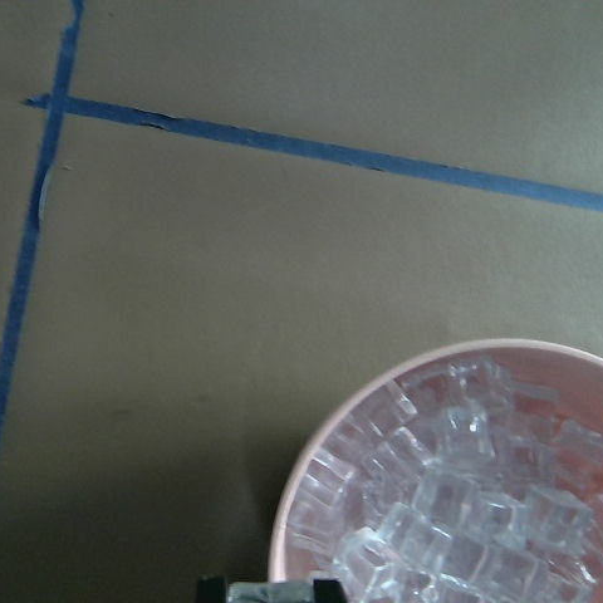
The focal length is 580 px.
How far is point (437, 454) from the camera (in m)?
0.279
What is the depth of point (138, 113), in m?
0.347
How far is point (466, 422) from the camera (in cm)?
28.4
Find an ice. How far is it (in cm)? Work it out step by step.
Position in the image: (560, 518)
Edge pixels: (548, 548), (563, 490)
Span in pixels = √((563 - 548)² + (548 - 490)²) = 60 px
Real span ≈ 2.9 cm
Distance = focal length × real span / span in pixels = 580 × 2.9 / 60 = 28.0 cm
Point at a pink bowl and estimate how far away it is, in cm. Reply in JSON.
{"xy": [586, 380], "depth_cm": 26.3}
